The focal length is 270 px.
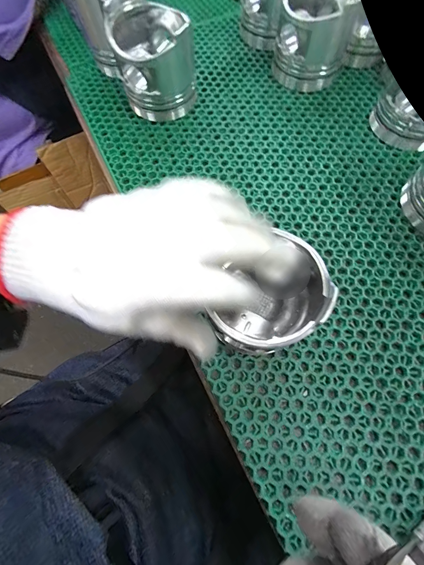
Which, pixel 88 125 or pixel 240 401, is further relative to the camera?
pixel 88 125

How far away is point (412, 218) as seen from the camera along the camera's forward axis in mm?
296

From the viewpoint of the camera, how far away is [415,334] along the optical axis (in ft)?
0.794

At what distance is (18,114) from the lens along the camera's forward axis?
1.868 ft

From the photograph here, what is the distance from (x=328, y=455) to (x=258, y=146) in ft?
1.071

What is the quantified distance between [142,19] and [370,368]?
445mm

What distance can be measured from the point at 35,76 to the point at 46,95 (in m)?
0.044

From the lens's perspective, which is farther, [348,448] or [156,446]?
[156,446]

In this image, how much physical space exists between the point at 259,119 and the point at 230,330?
291 millimetres

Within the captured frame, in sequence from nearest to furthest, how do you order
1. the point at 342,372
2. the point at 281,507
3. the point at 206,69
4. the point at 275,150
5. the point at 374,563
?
the point at 374,563
the point at 281,507
the point at 342,372
the point at 275,150
the point at 206,69

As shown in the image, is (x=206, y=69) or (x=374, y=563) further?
(x=206, y=69)

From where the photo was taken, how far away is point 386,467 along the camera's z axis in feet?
0.695

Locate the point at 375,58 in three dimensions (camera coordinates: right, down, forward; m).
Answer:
(0.223, -0.306, 0.355)

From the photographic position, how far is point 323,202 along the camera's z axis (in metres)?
0.294

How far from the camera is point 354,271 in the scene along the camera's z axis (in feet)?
0.870

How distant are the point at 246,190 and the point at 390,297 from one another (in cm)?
18.6

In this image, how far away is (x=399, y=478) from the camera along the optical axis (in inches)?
8.26

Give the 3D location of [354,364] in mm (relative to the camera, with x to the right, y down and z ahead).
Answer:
(127, 73, 237)

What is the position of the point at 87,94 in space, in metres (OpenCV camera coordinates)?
(-0.169, -0.256, 0.365)

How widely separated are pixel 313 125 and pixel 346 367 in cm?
29.0

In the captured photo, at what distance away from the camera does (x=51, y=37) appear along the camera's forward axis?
0.423 m

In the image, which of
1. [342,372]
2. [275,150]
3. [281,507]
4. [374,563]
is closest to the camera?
[374,563]

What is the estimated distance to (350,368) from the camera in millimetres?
236
